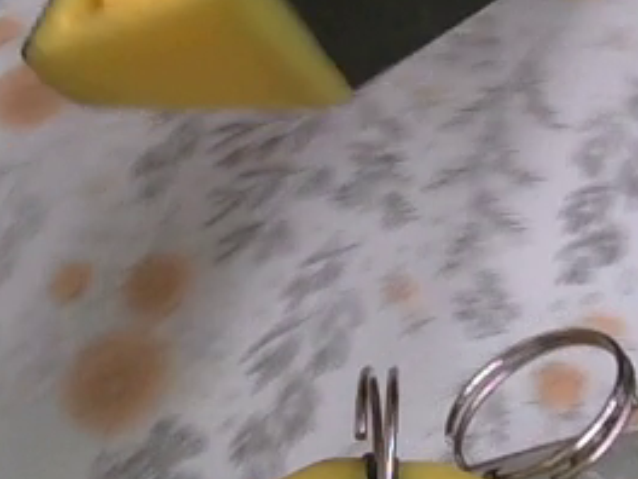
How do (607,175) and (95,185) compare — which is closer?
(607,175)

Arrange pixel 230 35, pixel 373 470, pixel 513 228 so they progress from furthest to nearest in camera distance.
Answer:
pixel 513 228 > pixel 230 35 > pixel 373 470

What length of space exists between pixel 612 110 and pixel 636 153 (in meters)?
0.024

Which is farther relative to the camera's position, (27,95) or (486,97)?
(27,95)

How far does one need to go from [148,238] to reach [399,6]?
0.287 metres

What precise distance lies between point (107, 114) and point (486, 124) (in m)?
0.178

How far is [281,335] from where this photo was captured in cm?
35.8

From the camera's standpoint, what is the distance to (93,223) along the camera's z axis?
0.408m

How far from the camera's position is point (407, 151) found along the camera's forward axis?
15.49 inches

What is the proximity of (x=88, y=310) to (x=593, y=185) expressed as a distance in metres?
0.206

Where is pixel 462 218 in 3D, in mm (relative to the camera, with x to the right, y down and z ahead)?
(57, -8, 369)

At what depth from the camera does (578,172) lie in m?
0.369

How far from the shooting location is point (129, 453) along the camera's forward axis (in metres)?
0.344

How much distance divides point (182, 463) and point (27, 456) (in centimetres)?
6.0

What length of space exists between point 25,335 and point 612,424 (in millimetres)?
227

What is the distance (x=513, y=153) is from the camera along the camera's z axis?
1.249 feet

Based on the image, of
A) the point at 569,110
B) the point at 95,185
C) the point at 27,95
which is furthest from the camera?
the point at 27,95

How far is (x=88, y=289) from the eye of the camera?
389mm

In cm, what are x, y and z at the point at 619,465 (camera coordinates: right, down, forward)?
(9.6, 7.2, 30.1)

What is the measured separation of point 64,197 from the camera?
0.421 metres

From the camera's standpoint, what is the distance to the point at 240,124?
422 millimetres

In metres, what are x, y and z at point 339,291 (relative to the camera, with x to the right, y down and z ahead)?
(0.008, 0.019, 0.362)

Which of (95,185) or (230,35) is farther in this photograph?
(95,185)
